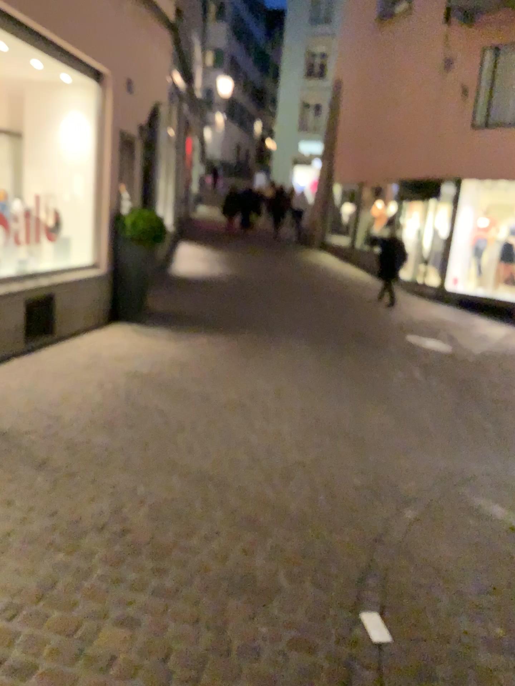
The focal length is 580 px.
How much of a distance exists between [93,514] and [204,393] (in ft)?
7.75

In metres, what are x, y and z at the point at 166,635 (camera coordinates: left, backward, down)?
(0.30, -1.91, 0.99)

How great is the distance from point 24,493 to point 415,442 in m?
3.30

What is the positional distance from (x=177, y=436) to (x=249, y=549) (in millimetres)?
1407

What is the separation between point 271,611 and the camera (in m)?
2.15

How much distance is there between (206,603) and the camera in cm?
212

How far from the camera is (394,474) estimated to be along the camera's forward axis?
4.02 metres

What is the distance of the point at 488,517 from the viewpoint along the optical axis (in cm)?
350

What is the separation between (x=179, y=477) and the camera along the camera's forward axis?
3.22 meters

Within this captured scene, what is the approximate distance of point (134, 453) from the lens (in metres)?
3.42

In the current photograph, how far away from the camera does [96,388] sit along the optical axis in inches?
176

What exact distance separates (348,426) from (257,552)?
97.3 inches

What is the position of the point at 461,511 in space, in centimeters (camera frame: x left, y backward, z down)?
(-125, -353, 108)

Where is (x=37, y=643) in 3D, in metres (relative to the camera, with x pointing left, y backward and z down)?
(0.68, -1.79, 0.96)

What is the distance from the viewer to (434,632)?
7.12ft

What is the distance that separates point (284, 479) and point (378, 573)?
1002 millimetres

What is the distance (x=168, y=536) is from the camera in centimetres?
255
